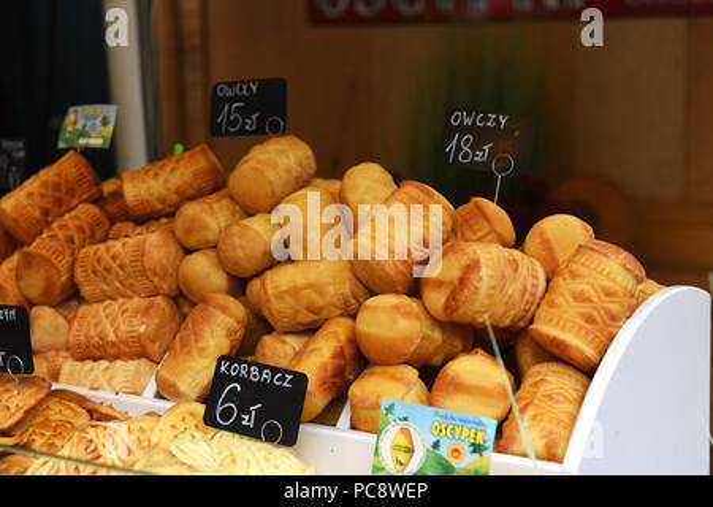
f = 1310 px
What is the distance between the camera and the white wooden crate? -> About 104.8 centimetres
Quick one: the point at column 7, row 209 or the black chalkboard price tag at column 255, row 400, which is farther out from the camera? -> The point at column 7, row 209
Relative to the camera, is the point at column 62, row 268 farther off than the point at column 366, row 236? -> Yes
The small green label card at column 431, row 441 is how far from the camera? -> About 104.2 centimetres
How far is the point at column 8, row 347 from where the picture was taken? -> About 125.8 centimetres
